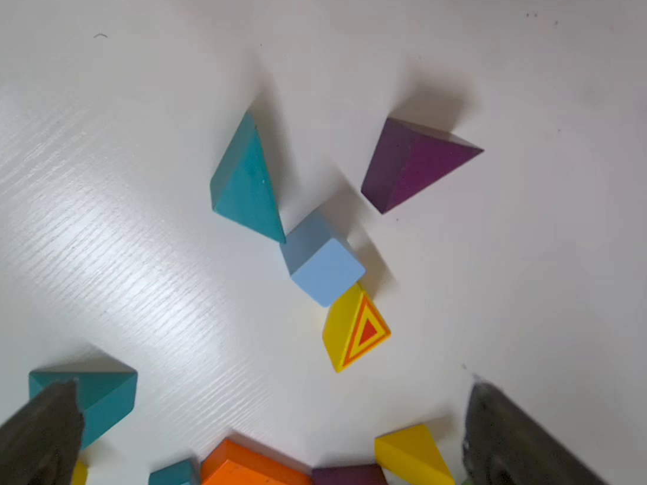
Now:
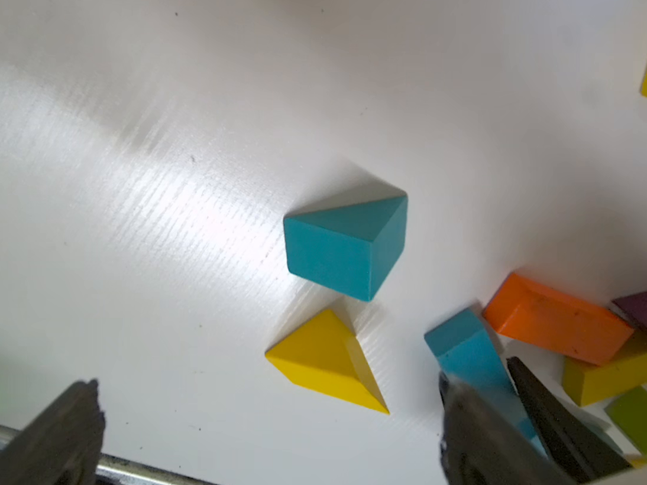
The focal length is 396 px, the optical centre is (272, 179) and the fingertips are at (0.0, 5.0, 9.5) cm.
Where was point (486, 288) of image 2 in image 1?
[204, 446]
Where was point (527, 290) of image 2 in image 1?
[231, 455]
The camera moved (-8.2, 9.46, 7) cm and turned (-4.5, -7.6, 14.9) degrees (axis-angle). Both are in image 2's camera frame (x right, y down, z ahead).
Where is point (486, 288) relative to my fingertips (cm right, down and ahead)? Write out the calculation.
Match in image 1: (204, 446)
Lens distortion: small
With the camera's turn undone = (204, 446) rotated by (4.5, 7.6, -14.9) degrees = (322, 404)
Disparity in x = 322 − 486 = -164 px
Pixels from centre = 322 − 272 = 50 px
Depth = (focal length × move right − pixels from centre × move ahead) / disparity = (396 × (-8.2) − 50 × 7) / (-164) = (-3247.2 − 350) / (-164) = -3597.2 / (-164) = 21.9 cm
Right of the camera ≈ 11.8 cm
Down from the camera ≈ 5.6 cm
Offset = (right, down, depth) − fingertips = (11.8, 5.6, 21.9) − (0.0, 5.0, 9.5) = (11.8, 0.6, 12.4) cm
Would the fingertips close on that exact spot? no
